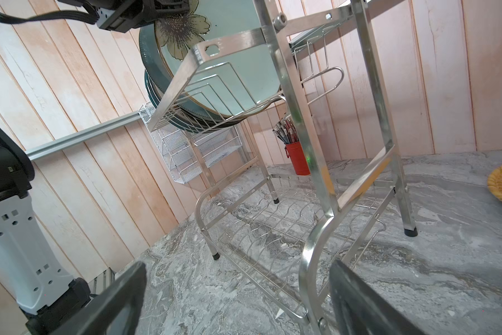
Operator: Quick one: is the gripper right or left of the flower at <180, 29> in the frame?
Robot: right
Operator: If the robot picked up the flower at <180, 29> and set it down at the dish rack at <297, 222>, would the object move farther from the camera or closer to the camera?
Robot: farther
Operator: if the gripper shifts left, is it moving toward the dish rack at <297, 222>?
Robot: nope
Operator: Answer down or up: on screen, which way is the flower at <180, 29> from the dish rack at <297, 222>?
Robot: up
